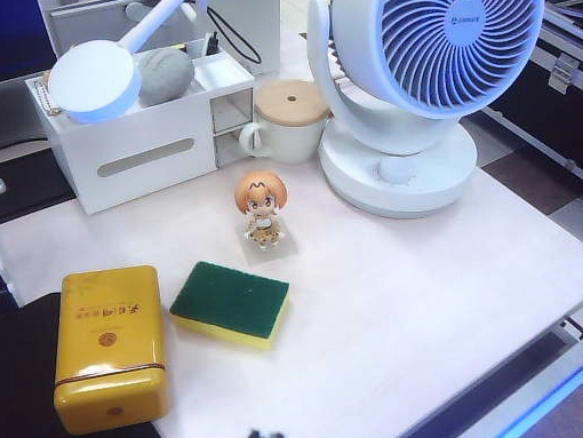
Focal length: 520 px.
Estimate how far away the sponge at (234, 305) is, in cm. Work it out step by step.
Real size ≈ 10.5 cm
Opposite edges: (179, 291), (279, 317)
Size in the image = √((279 − 179)² + (317 − 291)²) = 103 px
Depth = focal length × real size / size in the image = 520 × 10.5 / 103 = 53.0 cm
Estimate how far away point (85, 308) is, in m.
0.47
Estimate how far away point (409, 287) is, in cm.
58.8
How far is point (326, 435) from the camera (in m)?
0.47
